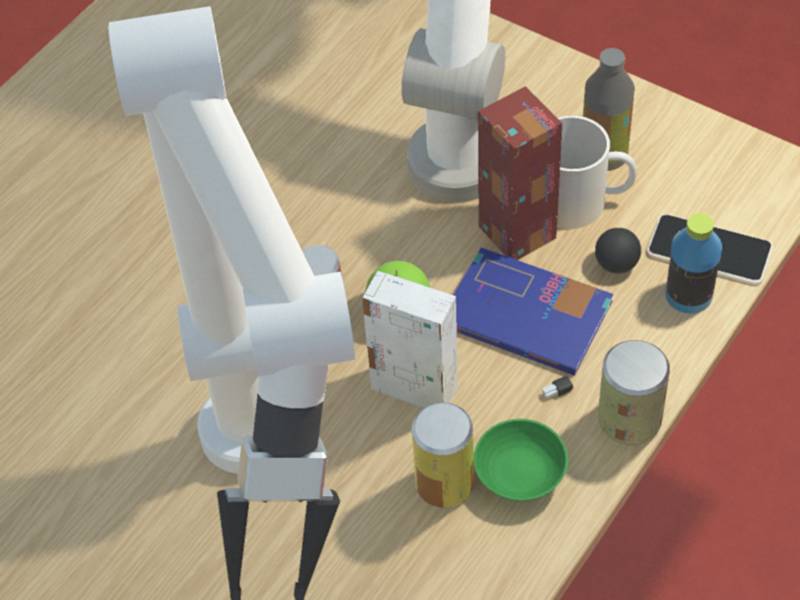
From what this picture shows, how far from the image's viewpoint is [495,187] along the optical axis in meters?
2.00

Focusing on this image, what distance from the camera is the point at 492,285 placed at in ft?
6.67

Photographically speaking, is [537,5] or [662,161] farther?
[537,5]

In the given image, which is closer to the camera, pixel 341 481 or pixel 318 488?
pixel 318 488

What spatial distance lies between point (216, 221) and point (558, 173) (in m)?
0.62

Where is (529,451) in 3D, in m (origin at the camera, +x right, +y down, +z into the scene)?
(0.147, 0.172, 1.903)

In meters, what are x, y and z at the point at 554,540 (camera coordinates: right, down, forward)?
(0.170, 0.264, 1.839)

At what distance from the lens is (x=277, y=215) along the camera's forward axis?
1.49m

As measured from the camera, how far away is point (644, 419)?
73.32 inches

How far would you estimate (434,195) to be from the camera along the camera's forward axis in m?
2.13

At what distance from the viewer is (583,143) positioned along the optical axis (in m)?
2.09

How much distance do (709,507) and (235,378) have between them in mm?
1328

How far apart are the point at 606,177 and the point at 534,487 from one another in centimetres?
42.5

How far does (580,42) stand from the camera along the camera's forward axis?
11.658ft

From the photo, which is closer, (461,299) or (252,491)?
(252,491)

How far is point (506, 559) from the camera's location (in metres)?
1.83

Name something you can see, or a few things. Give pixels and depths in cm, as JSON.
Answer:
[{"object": "bottle", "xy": [611, 101], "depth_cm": 205.1}]

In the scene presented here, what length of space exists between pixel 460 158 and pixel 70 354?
53.9 centimetres
